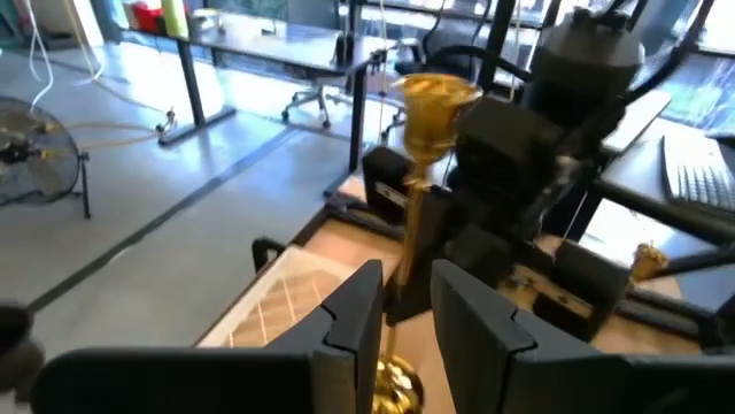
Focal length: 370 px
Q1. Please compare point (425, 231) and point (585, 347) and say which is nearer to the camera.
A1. Point (585, 347) is in front.

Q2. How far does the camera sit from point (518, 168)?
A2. I'd say 211 millimetres.

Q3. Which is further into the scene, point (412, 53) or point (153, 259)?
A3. Farther: point (412, 53)

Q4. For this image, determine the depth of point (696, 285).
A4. Estimated at 739 millimetres.

